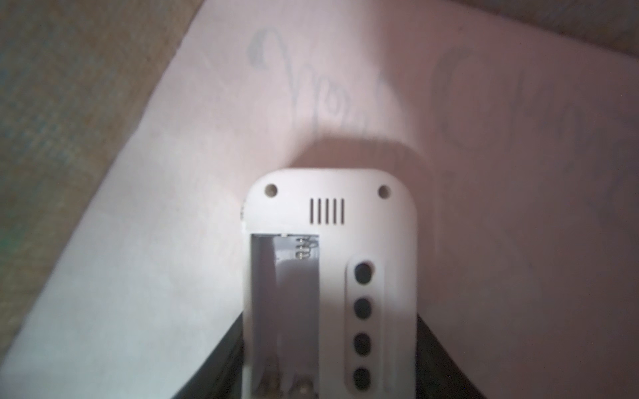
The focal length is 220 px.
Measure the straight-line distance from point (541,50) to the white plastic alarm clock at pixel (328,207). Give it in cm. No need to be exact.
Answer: 10 centimetres
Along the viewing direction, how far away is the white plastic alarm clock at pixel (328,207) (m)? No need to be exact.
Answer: 0.07 metres
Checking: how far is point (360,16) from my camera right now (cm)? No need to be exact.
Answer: 9 centimetres
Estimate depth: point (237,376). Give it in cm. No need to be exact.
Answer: 6 centimetres
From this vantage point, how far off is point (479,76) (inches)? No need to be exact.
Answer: 3 inches
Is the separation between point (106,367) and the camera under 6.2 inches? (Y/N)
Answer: Y
